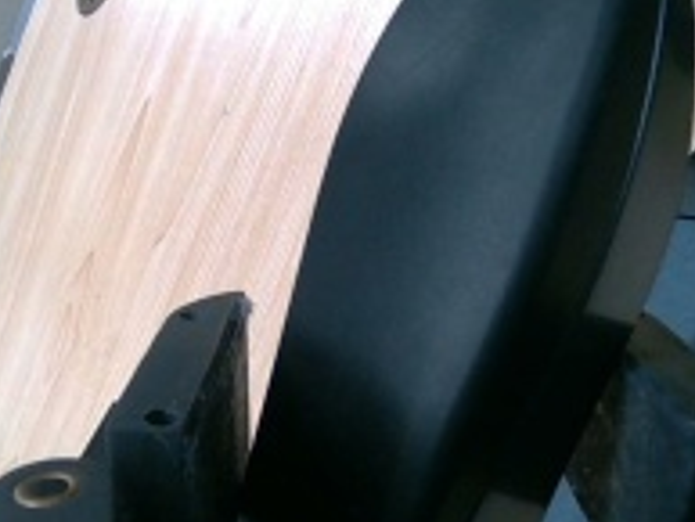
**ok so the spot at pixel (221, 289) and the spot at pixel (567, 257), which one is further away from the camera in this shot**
spot at pixel (221, 289)

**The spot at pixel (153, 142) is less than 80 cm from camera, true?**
yes

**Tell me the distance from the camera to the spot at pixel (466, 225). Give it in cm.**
6.9

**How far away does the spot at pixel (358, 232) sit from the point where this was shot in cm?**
7.8

